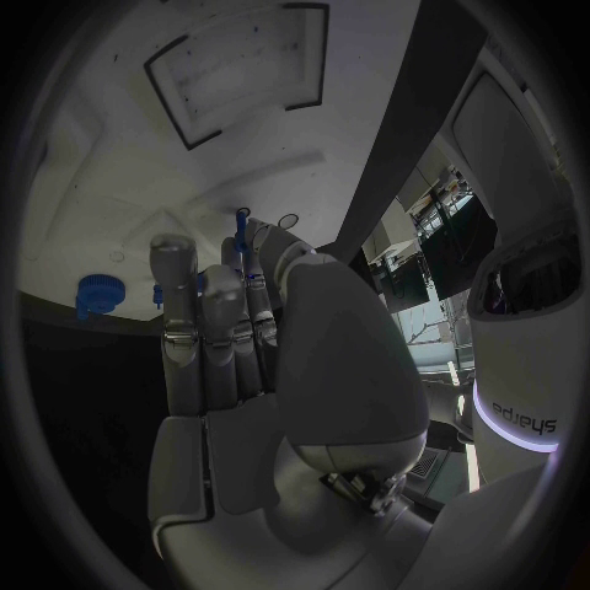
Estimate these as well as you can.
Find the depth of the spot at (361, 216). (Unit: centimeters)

It's 23.4 centimeters away.

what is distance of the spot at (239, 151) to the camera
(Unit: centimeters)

The depth is 8.8 centimeters.

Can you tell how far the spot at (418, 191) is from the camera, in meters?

Looks like 0.738 meters.

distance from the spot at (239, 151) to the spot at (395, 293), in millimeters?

I get 1783 millimeters.

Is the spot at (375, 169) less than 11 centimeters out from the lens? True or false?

false

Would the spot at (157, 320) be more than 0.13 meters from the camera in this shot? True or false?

true

